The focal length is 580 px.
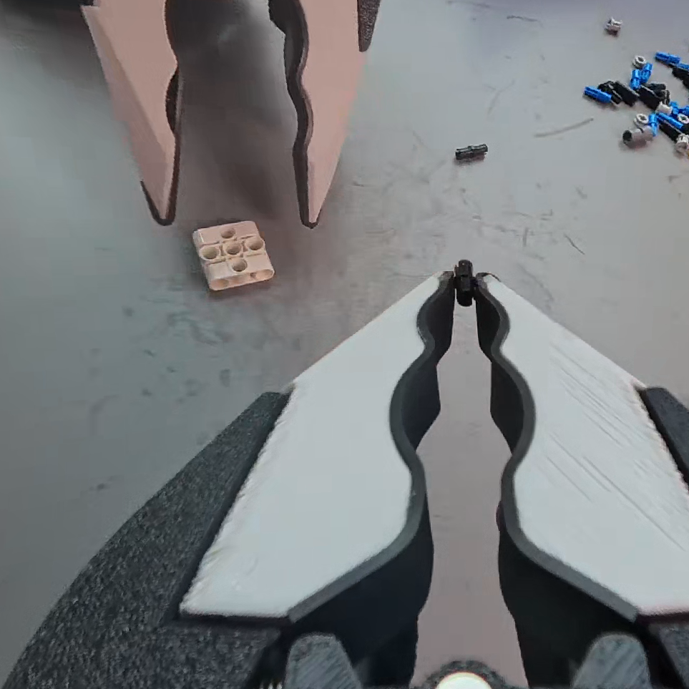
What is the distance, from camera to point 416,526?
73mm

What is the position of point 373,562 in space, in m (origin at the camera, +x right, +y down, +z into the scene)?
(0.004, 0.026, 0.069)

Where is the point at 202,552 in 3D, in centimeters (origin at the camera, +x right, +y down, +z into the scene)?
(-1.6, 2.5, 7.5)

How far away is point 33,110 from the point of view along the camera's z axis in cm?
26.5

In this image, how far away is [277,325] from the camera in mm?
223

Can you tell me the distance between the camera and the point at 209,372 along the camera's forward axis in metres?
0.21

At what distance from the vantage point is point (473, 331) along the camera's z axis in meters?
0.23

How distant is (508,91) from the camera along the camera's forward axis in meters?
0.30

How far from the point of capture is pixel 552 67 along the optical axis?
31.9 centimetres

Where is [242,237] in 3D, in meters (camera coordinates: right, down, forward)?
(-0.036, -0.041, 0.235)

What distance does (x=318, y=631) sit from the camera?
6.6 cm

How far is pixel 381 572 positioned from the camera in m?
0.07
